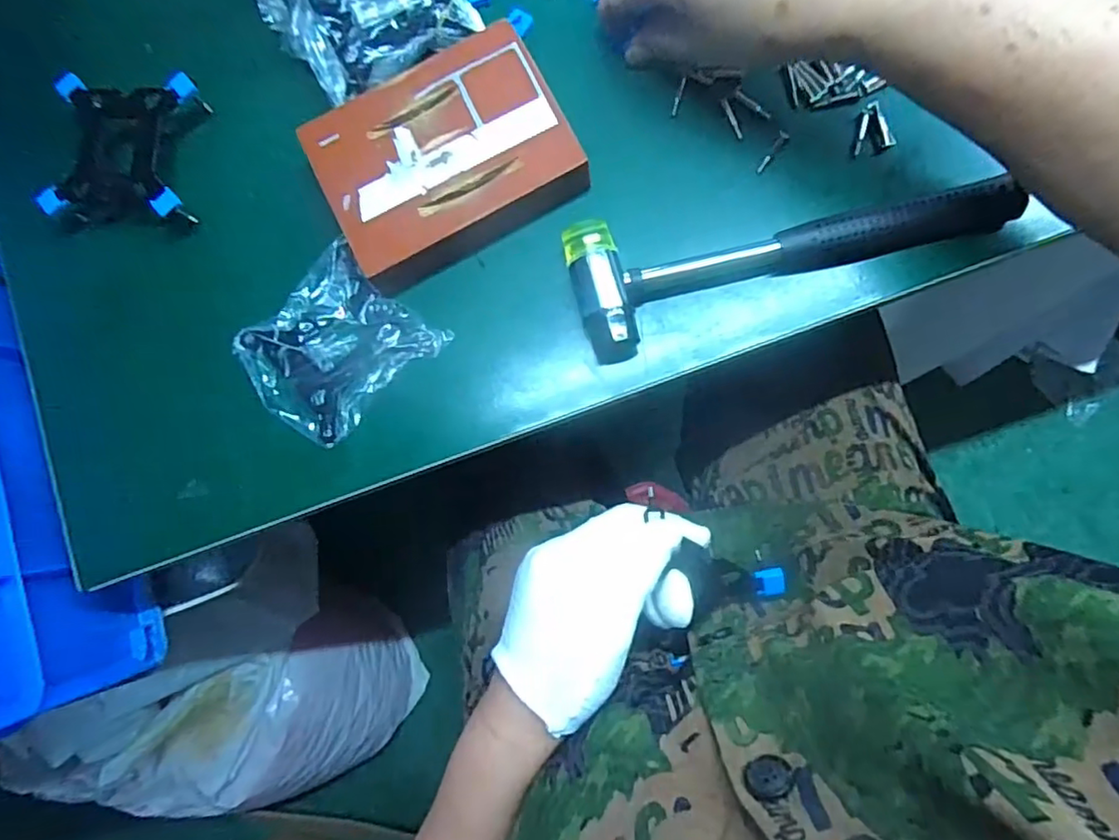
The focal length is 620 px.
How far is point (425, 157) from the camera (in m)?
0.35
